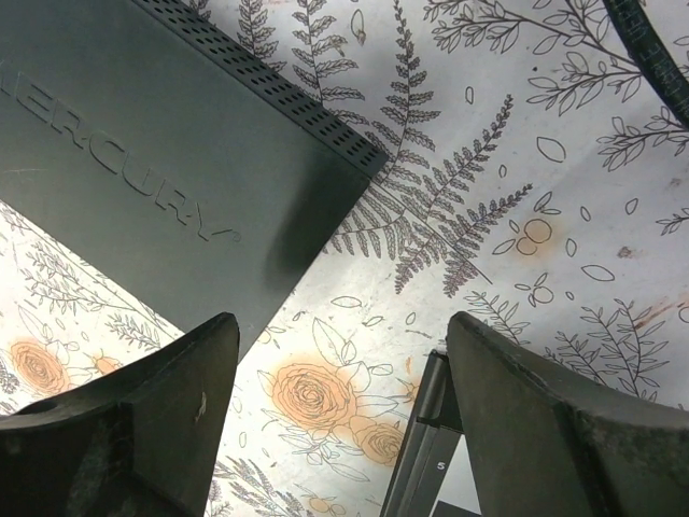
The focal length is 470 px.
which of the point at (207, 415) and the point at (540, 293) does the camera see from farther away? the point at (540, 293)
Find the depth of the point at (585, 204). 145 millimetres
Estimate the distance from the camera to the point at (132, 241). 171 millimetres
